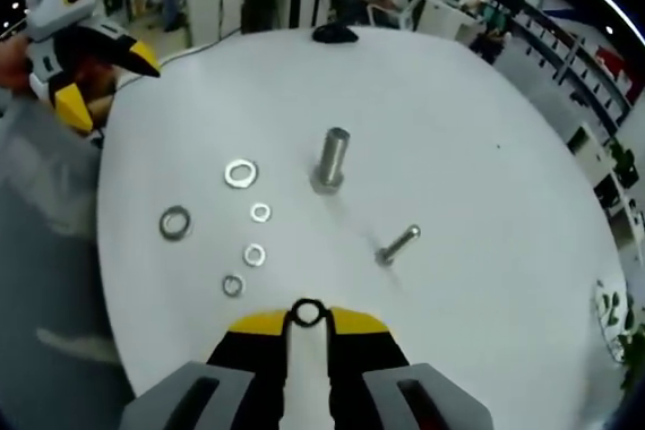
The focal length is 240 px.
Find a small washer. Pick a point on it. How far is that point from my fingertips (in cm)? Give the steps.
Where the fingertips would meet: pixel (307, 314), depth ~ 12.5 cm
Small washer: pixel (238, 182), depth ~ 23.2 cm
Ahead = object depth - fingertip depth = 23.2 - 12.5 = 10.7 cm
Right of the fingertips ~ -6.5 cm
Down from the fingertips ~ -8.3 cm
Straight-line distance = sqrt(ahead**2 + right**2 + down**2) = sqrt(10.7**2 + (-6.5)**2 + (-8.3)**2) = 15.0 cm
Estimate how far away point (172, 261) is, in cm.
18.8
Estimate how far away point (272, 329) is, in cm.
8.2
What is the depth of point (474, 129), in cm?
32.8
